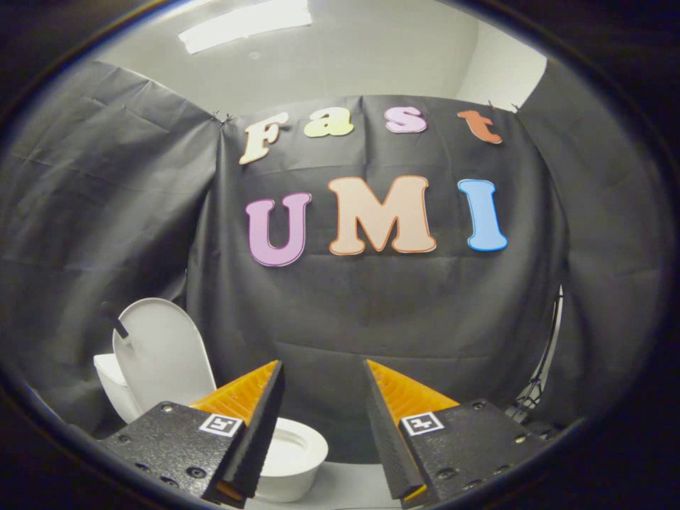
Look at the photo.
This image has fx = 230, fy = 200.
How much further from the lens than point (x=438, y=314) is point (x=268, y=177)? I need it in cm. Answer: 25.2 cm.
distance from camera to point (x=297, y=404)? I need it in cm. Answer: 67.7 cm.
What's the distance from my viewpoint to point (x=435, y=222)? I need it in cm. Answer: 70.1 cm.
